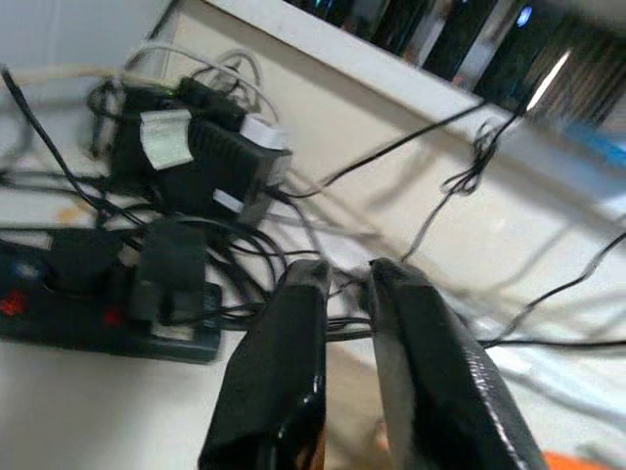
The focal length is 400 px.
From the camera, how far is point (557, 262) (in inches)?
16.92

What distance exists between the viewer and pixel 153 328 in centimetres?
27.0

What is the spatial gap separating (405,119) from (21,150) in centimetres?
39.1

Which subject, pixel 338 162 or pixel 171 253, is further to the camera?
pixel 338 162

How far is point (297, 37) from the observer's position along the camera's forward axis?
1.427 feet

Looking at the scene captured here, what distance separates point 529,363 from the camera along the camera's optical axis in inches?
18.43

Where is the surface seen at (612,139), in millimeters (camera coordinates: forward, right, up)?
(332, 256, 90)

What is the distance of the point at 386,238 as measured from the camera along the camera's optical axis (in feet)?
1.574

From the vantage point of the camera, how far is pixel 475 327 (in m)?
0.462

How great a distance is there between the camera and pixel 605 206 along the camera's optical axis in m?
0.379

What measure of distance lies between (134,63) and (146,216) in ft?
0.543

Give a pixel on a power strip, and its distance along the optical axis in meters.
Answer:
(88, 312), 0.255 meters

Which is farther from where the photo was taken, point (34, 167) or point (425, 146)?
point (425, 146)

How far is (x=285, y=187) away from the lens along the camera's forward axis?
49.3 centimetres

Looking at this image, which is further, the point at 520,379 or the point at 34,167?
the point at 520,379

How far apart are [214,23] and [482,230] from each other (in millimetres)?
407

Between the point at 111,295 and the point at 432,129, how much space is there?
35.7 cm

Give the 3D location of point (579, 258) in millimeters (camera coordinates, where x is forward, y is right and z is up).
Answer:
(421, 286, -15)
